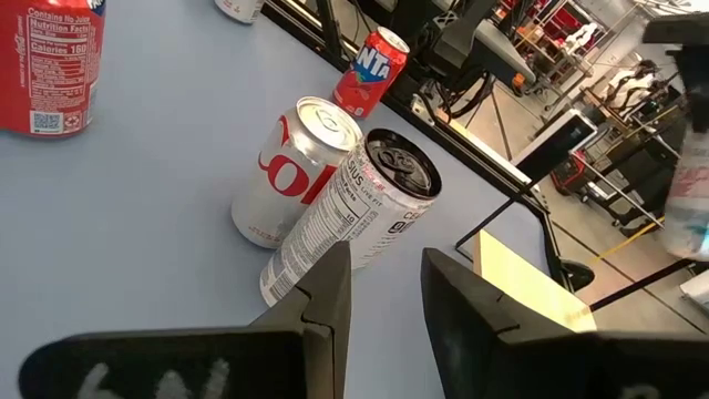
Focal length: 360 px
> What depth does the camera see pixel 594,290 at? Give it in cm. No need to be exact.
269 centimetres
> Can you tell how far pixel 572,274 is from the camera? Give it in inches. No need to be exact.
23 inches
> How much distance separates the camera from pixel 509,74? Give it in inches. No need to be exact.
41 inches
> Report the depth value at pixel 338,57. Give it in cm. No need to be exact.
63 centimetres
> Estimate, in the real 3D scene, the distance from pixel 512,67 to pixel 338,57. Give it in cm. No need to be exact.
63 centimetres
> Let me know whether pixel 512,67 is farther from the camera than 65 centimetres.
Yes
